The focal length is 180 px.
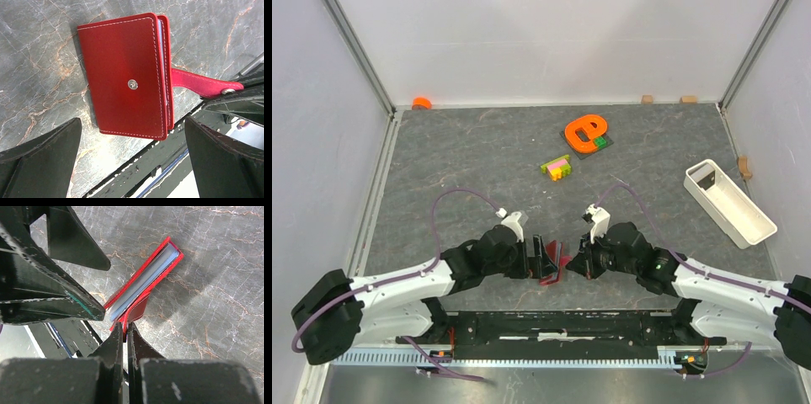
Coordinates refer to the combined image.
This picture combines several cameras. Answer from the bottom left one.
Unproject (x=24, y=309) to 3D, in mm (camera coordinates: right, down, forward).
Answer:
(-89, 3, 145)

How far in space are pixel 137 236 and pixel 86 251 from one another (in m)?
0.08

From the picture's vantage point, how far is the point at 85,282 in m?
0.29

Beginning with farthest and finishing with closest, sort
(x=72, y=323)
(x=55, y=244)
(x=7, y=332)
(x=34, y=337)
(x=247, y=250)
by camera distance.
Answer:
(x=7, y=332), (x=34, y=337), (x=72, y=323), (x=55, y=244), (x=247, y=250)

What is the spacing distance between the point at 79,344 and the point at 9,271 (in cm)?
19.0

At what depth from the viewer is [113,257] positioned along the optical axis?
0.26m

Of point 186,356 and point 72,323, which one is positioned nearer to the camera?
point 186,356

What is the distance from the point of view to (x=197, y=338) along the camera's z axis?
0.658 ft

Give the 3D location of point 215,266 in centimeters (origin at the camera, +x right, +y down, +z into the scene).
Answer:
(9.0, -4.2, 19.4)

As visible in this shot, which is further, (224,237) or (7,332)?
(7,332)

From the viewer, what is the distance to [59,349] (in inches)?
12.17

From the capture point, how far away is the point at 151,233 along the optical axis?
23.4 cm

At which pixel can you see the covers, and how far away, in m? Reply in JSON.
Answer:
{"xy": [147, 275], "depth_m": 0.169}

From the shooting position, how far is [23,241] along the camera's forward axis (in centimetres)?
10.5

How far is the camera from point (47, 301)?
14.3 cm

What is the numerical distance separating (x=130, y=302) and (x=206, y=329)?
9.1 cm

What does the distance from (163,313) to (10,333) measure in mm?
366

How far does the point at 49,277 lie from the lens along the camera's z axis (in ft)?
0.42
